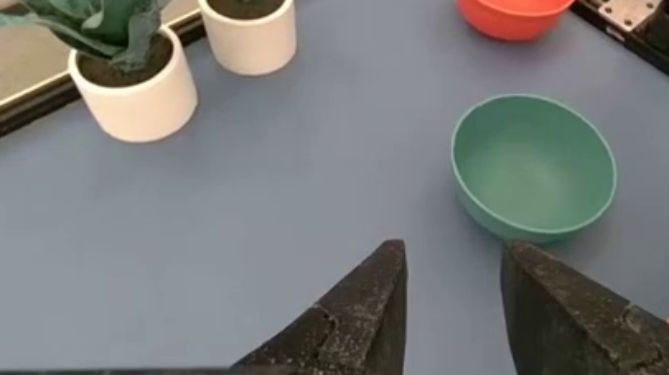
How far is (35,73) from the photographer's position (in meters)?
1.811

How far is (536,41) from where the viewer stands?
0.638 m

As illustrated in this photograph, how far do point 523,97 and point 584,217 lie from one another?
12.7 centimetres

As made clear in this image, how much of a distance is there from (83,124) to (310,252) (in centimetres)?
26.6

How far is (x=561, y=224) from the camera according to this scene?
0.479 metres

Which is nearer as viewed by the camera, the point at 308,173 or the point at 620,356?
the point at 620,356

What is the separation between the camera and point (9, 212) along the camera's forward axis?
1.664 feet

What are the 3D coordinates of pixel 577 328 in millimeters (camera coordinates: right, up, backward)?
(32, -18, -66)

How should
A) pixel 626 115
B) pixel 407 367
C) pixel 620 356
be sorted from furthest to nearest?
pixel 626 115 > pixel 407 367 > pixel 620 356

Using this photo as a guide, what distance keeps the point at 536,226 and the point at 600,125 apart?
0.571 ft

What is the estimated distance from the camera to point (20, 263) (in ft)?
1.581

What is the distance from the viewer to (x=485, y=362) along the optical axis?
0.435 metres

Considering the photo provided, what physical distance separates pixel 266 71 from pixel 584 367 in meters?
0.563

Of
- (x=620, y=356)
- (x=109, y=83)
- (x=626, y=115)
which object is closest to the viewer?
(x=620, y=356)

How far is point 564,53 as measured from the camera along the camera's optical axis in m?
0.629

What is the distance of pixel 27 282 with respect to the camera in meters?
0.473

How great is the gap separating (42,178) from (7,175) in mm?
31

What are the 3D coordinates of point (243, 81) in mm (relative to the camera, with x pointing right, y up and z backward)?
(-97, 116, -593)

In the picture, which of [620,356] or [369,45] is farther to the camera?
[369,45]

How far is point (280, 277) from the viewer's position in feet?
1.557

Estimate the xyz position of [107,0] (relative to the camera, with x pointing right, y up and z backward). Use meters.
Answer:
(-0.157, 0.132, -0.392)

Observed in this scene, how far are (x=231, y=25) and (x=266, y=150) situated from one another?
0.130m

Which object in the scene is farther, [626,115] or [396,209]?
[626,115]
